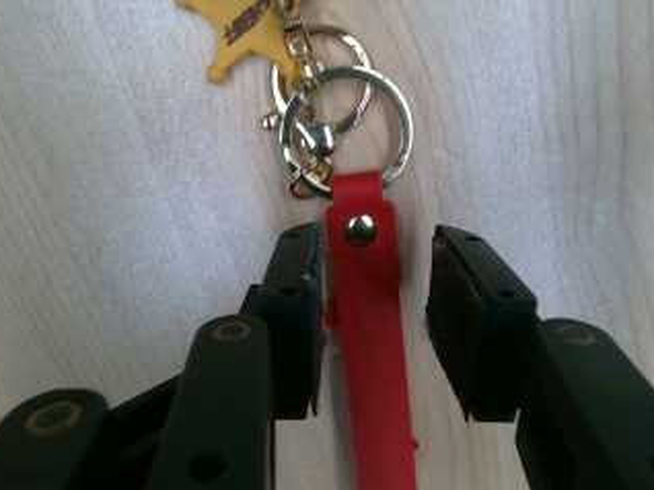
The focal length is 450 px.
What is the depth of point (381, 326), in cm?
9.6
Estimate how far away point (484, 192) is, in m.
0.11
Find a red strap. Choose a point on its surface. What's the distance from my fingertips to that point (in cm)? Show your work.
Where the fingertips would meet: at (376, 272), depth ≈ 11.2 cm
Red strap: at (367, 262), depth ≈ 9.2 cm
Ahead = object depth − fingertip depth = 9.2 − 11.2 = -2.0 cm
Right of the fingertips ≈ -0.3 cm
Down from the fingertips ≈ -0.3 cm
Distance = √(ahead² + right² + down²) = √((-2.0)² + (-0.3)² + (-0.3)²) = 2.0 cm
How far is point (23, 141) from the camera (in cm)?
10.6
